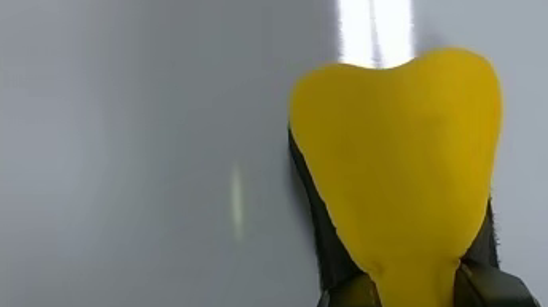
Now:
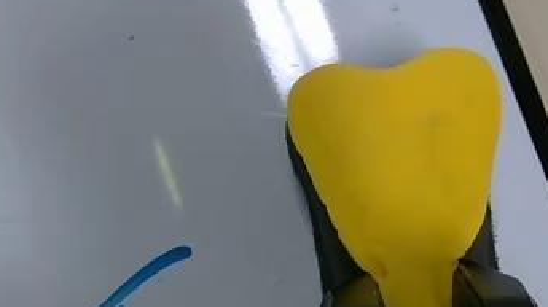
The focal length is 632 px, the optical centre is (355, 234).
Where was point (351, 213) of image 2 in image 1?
moved
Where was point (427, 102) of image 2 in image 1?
moved
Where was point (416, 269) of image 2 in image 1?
moved
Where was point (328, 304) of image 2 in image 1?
on the gripper
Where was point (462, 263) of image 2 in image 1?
on the gripper
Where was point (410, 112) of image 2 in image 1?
moved
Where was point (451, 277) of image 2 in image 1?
on the gripper
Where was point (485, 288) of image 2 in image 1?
on the gripper
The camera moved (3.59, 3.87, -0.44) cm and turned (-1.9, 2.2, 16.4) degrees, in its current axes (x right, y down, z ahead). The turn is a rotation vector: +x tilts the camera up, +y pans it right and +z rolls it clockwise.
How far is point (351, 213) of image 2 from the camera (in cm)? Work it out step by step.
Same point in image 1: it moved, so can't triangulate
Depth by eye ≈ 10.1 cm
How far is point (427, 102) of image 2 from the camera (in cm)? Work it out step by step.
Same point in image 1: it moved, so can't triangulate
Depth by eye ≈ 10.8 cm
